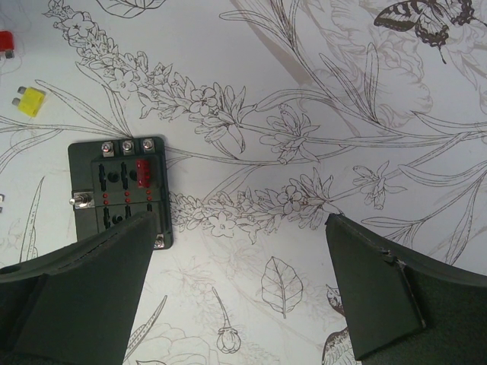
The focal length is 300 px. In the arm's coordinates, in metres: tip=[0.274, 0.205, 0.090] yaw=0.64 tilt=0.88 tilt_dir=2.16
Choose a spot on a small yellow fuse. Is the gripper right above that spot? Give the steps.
Small yellow fuse: at (29, 104)
Where the gripper would land: (232, 207)
Offset right in the picture: about -0.151 m
Offset up in the picture: about 0.078 m
Picture right, in the arm's axes = (cos(yaw), sin(yaw)) = (cos(0.64), sin(0.64)) = (0.802, 0.597)
Picture up, in the arm's axes = (-sin(yaw), cos(yaw)) = (-0.597, 0.802)
Move = offset right * picture right + offset up * picture up = -0.151 * (0.802, 0.597) + 0.078 * (-0.597, 0.802) = (-0.168, -0.028) m
Target = tip + move = (0.274, 0.205) + (-0.168, -0.028) = (0.106, 0.177) m
Distance to move = sqrt((-0.168)^2 + (-0.028)^2) = 0.170 m
Lined up (within 0.02 m)? 0.170 >= 0.02, so no
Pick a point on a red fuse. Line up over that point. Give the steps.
Red fuse: at (142, 163)
Where the gripper would land: (232, 207)
Offset right in the picture: about -0.061 m
Offset up in the picture: about 0.032 m
Picture right, in the arm's axes = (cos(yaw), sin(yaw)) = (cos(0.64), sin(0.64)) = (0.802, 0.597)
Picture up, in the arm's axes = (-sin(yaw), cos(yaw)) = (-0.597, 0.802)
Move = offset right * picture right + offset up * picture up = -0.061 * (0.802, 0.597) + 0.032 * (-0.597, 0.802) = (-0.068, -0.011) m
Target = tip + move = (0.274, 0.205) + (-0.068, -0.011) = (0.206, 0.194) m
Distance to move = sqrt((-0.068)^2 + (-0.011)^2) = 0.069 m
Lined up before the move (within 0.02 m)? 0.069 >= 0.02, so no
